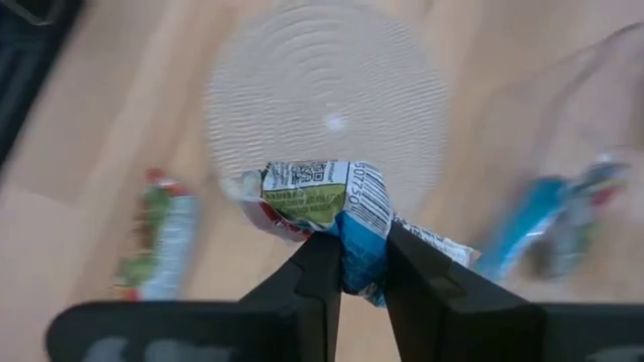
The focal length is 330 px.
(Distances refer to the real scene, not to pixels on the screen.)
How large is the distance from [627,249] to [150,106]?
47.3 cm

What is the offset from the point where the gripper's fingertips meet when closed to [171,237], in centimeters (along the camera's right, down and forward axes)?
(-11.3, 2.2, 11.5)

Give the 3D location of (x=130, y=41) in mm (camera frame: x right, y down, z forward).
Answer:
(-134, -98, 229)

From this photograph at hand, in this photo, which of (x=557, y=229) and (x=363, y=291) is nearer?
(x=363, y=291)

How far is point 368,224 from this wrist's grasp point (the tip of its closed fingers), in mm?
25

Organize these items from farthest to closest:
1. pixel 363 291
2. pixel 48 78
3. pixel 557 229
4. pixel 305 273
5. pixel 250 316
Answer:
1. pixel 557 229
2. pixel 48 78
3. pixel 363 291
4. pixel 305 273
5. pixel 250 316

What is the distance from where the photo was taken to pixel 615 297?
0.336 meters

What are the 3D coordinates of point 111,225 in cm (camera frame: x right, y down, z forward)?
(-14.9, 3.3, 23.0)

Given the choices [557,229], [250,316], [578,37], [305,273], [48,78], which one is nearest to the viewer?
[250,316]

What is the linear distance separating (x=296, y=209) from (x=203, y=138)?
173mm

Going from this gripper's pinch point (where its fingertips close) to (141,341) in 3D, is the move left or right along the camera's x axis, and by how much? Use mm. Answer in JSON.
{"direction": "left", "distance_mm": 30}

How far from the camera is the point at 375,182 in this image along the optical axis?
0.089 metres

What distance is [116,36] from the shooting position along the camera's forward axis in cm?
22.7

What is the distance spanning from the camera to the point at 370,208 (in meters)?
0.086

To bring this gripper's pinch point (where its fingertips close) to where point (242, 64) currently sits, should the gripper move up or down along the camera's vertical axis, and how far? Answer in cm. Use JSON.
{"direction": "up", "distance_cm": 10.3}

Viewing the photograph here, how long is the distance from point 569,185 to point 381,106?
18.4 centimetres

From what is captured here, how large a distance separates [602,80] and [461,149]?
175mm

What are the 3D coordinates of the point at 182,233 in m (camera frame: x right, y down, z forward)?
(-0.096, 0.038, 0.227)

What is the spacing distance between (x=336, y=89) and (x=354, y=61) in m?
0.028

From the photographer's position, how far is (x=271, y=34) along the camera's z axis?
9.65 inches

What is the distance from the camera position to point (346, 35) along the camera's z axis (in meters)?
0.259

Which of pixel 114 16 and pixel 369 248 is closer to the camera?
pixel 369 248

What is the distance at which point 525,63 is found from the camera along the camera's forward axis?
302 mm

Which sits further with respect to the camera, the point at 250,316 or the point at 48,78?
the point at 48,78

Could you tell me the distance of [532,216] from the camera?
28.1cm

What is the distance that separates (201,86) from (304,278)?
0.211 metres

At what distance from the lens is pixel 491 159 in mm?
298
